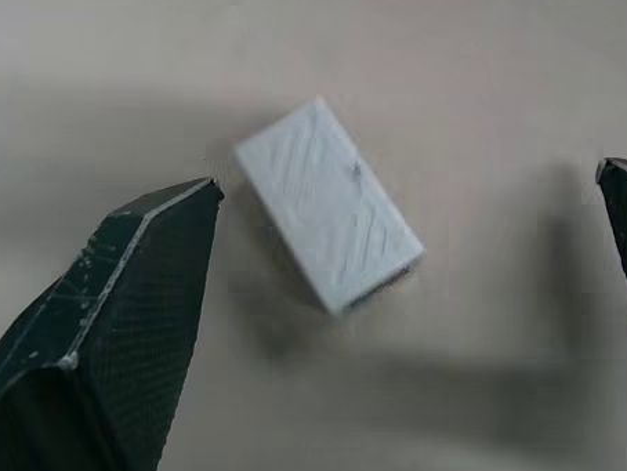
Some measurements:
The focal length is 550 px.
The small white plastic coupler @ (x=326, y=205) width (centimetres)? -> 1.9 cm
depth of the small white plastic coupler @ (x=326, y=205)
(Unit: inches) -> 3.6 in
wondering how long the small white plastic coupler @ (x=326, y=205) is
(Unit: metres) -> 0.034 m
